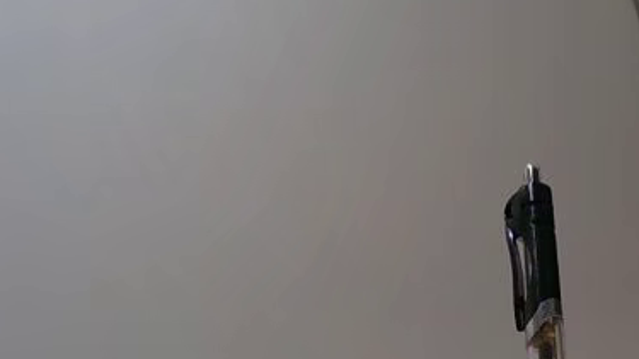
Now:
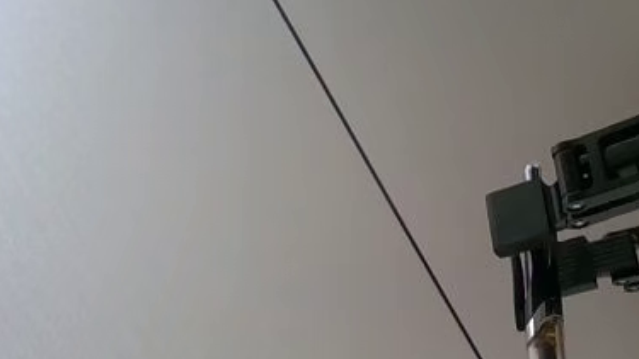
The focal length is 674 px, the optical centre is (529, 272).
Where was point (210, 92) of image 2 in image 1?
out of view
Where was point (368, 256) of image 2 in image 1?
[598, 29]
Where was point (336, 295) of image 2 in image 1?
[562, 64]
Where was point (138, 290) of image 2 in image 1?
[390, 29]
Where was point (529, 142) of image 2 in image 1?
out of view
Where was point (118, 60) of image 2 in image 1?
out of view
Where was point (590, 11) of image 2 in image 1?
out of view
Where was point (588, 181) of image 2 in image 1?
moved
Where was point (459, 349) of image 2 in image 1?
out of view
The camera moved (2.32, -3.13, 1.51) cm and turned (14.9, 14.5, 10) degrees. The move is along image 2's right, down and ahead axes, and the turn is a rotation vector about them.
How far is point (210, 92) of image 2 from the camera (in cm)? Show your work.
Match in image 1: out of view, so can't triangulate
Estimated depth ≈ 49.6 cm
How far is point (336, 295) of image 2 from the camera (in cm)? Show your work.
Match in image 1: (562, 64)
Lens distortion: small
Corrected for the turn = (562, 64) rotated by (-14.9, -14.5, -10) degrees = (371, 255)
Disparity in y = 255 − 295 = -40 px
Pixels from centre = 255 − 272 = -17 px
Depth = (focal length × move down − pixels from centre × move ahead) / disparity = (674 × (-3.13) − (-17) × 1.51) / (-40) = (-2109.62 − (-25.67)) / (-40) = -2083.95 / (-40) = 52.1 cm
